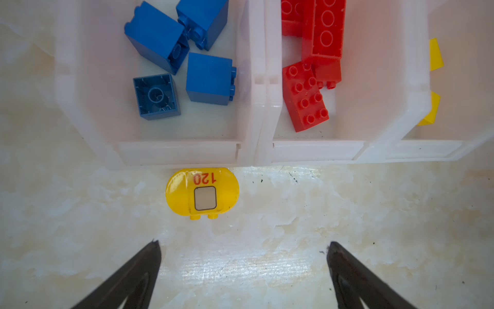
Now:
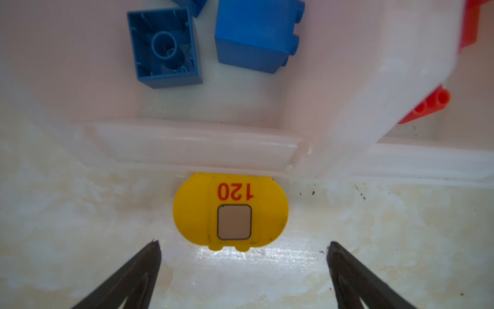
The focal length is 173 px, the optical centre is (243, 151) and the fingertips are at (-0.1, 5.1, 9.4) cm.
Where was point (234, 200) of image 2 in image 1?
[204, 184]
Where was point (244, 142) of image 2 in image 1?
[206, 146]
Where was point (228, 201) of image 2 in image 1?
[200, 184]
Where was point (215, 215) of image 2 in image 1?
[193, 194]
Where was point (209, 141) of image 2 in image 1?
[186, 147]
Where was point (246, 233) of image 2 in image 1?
[213, 204]
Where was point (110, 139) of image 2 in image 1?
[127, 151]
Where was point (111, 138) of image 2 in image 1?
[128, 150]
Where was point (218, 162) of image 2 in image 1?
[193, 160]
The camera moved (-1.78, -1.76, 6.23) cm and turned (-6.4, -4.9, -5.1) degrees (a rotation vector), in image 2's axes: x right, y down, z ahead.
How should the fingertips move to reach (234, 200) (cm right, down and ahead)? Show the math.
Match in image 1: (204, 184)
Lens distortion: small
Without the rotation = (204, 184) rotated by (6.4, 4.9, 5.1) degrees = (218, 161)
Parallax in y = 161 - 200 = -39 px
Pixels from centre = 161 - 151 = 10 px
Depth = (focal length × move down - pixels from centre × move ahead) / parallax = (173 × (-1.76) - 10 × 6.23) / (-39) = (-304.48 - 62.3) / (-39) = -366.78 / (-39) = 9.4 cm
Right of the camera ≈ -0.5 cm
Down from the camera ≈ 2.5 cm
From the fingertips = (right, down, depth) - fingertips = (-0.5, 2.5, 9.4) - (-0.1, 5.1, 9.4) = (-0.4, -2.6, 0.0) cm
Between the fingers? no
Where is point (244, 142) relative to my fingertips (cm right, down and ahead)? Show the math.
Match in image 1: (206, 146)
Lens distortion: small
Without the rotation = (206, 146) rotated by (6.4, 4.9, 5.1) degrees = (222, 124)
Parallax in x = 222 - 244 = -22 px
Pixels from centre = 222 - 243 = -21 px
Depth = (focal length × move right - pixels from centre × move ahead) / parallax = (173 × (-1.78) - (-21) × 6.23) / (-22) = (-307.94 - (-130.83)) / (-22) = -177.11 / (-22) = 8.1 cm
Right of the camera = (x - centre x) × depth / focal length = (244 - 243) × 8.1 / 173 = 0.0 cm
Down from the camera = (y - centre y) × depth / focal length = (142 - 151) × 8.1 / 173 = -0.4 cm
From the fingertips = (right, down, depth) - fingertips = (0.0, -0.4, 8.1) - (-0.1, 5.1, 9.4) = (0.1, -5.5, -1.3) cm
Between the fingers? no
